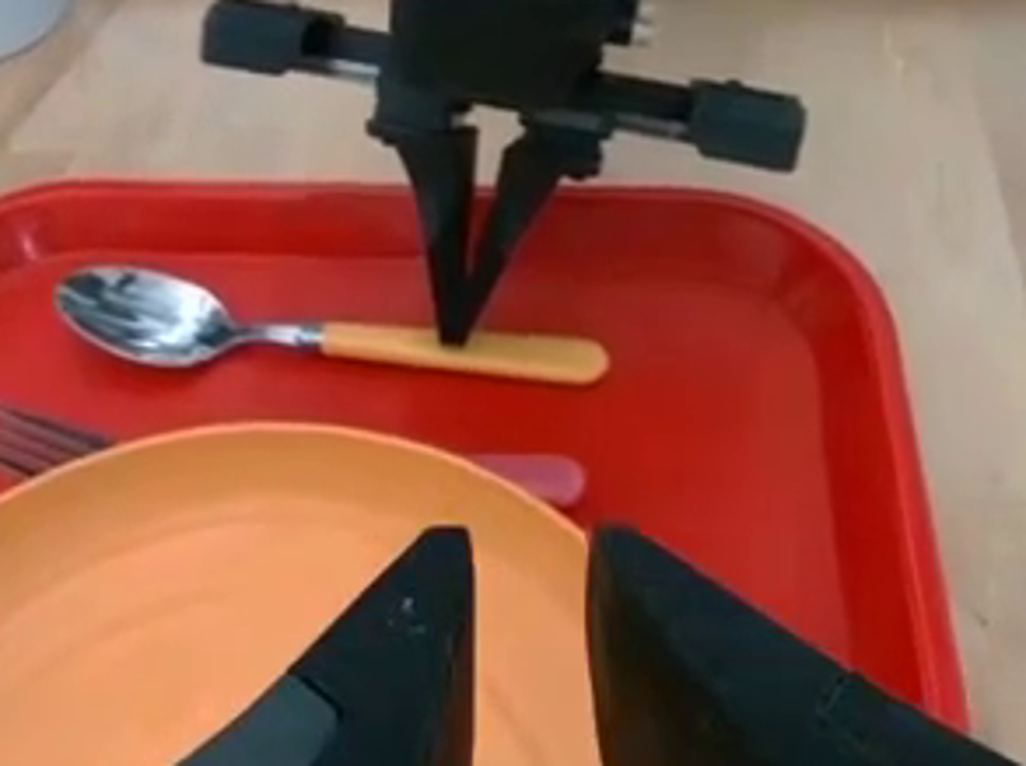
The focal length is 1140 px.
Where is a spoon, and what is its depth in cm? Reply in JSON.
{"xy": [148, 316], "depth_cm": 40.5}
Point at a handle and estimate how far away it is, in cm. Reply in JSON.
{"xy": [523, 358], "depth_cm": 38.5}
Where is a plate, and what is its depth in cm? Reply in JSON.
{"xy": [92, 620], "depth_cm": 32.4}
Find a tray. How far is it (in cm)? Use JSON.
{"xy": [740, 435], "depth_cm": 36.3}
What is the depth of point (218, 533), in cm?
33.2
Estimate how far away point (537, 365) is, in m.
0.382
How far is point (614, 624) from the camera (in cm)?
9.2
